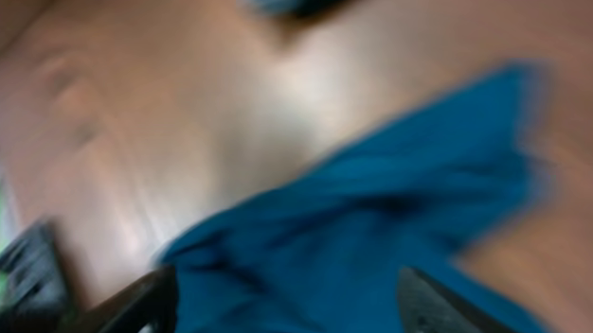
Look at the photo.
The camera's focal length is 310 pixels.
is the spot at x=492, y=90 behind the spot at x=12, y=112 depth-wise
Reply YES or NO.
NO
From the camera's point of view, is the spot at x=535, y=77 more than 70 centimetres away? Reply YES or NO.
NO
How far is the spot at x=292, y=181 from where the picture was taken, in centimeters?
About 31.6 centimetres
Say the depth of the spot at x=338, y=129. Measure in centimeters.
About 33.6 centimetres
